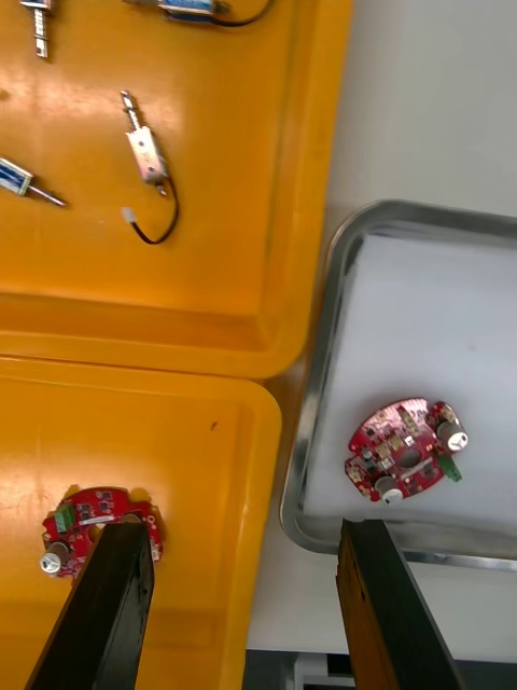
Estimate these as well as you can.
Can you tell how far the spot at pixel x=224, y=455 is from the camera? 32.5cm.
How far away does the white-lined metal tray located at x=323, y=323 sit from the point where this was shot? 27.2cm.
What's the depth of the spot at pixel x=465, y=388 in this frame? 31.4cm.
